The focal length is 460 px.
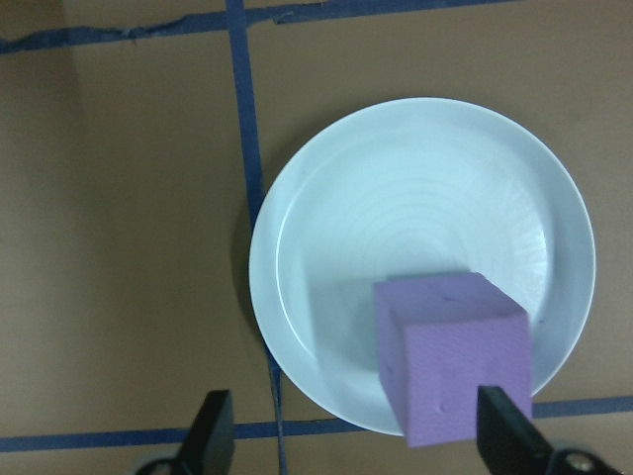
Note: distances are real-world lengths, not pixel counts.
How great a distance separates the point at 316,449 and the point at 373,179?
178 mm

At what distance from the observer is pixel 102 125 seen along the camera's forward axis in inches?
10.41

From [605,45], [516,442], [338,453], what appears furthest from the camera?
[338,453]

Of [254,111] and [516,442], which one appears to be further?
[254,111]

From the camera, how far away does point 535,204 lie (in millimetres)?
256

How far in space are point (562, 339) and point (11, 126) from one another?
343 mm

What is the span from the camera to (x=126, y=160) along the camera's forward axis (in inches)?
10.51

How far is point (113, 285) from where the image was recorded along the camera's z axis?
0.918 ft

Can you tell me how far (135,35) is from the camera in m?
0.255

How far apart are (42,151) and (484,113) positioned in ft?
0.829

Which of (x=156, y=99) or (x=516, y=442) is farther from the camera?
(x=156, y=99)

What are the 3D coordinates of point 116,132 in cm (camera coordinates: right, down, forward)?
(-11.8, -6.1, 26.5)

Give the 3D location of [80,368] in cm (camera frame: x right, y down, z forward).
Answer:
(-15.1, 8.3, 28.8)

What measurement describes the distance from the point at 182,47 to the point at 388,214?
150 mm

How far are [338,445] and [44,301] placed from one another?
0.677 feet

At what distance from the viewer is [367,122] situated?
250mm

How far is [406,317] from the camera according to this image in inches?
8.78

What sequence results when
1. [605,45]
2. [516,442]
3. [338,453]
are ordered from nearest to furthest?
[516,442]
[605,45]
[338,453]

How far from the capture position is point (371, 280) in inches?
10.58

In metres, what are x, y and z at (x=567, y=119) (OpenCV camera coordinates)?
(0.138, -0.066, 0.256)

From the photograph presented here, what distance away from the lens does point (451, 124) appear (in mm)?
249

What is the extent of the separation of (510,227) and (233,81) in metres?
0.178

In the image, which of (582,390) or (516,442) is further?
(582,390)
